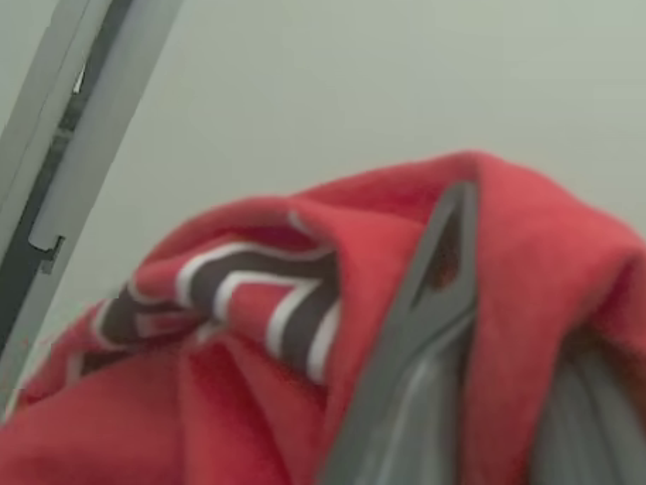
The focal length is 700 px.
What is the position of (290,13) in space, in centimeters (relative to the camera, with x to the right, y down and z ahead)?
(-3.0, -20.2, 61.8)

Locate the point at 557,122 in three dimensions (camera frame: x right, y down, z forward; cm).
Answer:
(25.9, -13.5, 74.1)

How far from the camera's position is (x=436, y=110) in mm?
693

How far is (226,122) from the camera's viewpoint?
25.16 inches

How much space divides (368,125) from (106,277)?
10.39 inches

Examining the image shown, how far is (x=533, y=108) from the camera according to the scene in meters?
0.73

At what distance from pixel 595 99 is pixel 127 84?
48.7 cm

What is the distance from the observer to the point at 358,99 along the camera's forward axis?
0.67 meters

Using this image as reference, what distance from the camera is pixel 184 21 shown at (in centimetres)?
59.9

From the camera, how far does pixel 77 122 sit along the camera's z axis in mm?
613

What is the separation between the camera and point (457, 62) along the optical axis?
679 millimetres

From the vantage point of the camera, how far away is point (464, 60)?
68.1 centimetres

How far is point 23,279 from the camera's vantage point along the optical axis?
2.110ft

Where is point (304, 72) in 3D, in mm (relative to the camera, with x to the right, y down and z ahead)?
(-17, -155, 642)

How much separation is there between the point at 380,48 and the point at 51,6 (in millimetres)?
269
